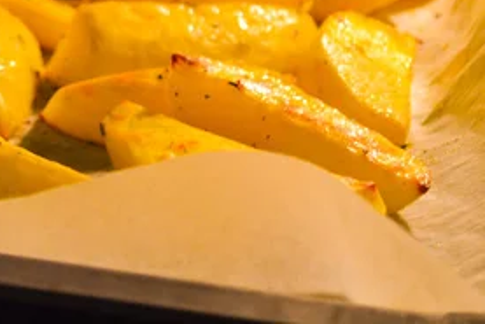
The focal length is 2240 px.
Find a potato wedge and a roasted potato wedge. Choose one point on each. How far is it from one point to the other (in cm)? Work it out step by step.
Potato wedge: pixel (182, 140), depth ≈ 56.9 cm
Roasted potato wedge: pixel (181, 35), depth ≈ 62.8 cm
Difference in the image plane ≈ 2.6 cm
Depth difference = 62.8 − 56.9 = 5.9 cm
Distance = √(difference in the image plane² + depth difference²) = √(2.6² + 5.9²) = 6.4 cm
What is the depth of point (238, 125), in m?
0.588
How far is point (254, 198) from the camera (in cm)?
49.8
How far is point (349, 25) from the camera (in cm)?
64.5
